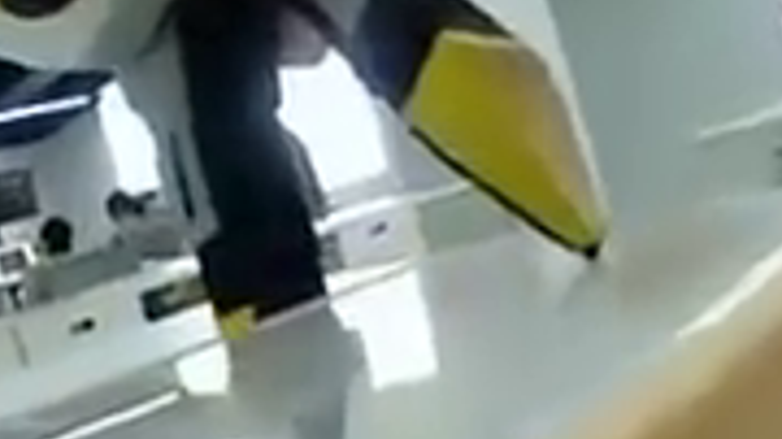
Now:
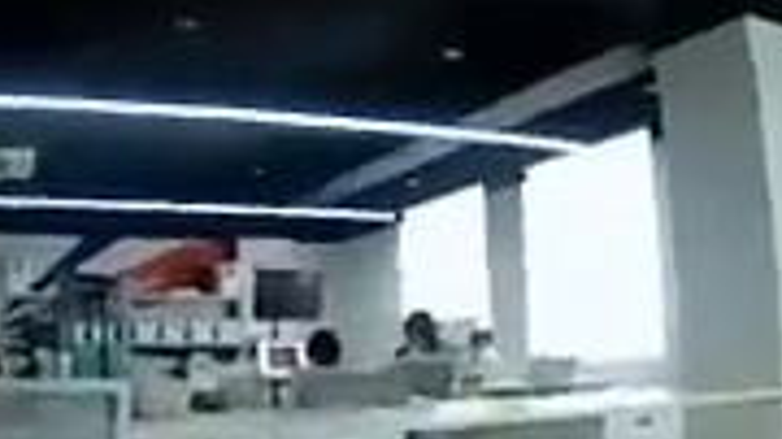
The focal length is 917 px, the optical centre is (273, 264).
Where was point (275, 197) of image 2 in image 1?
out of view
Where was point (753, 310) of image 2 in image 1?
hidden
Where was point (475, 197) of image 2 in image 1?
hidden
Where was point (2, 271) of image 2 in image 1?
out of view
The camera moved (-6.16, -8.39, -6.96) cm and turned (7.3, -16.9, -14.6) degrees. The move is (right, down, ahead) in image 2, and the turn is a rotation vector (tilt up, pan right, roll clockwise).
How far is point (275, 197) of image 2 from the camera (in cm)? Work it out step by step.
Same point in image 1: out of view, so can't triangulate
Depth ≈ 569.9 cm
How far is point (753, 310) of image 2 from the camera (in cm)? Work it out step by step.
Same point in image 1: hidden, so can't triangulate
Depth ≈ 382.4 cm
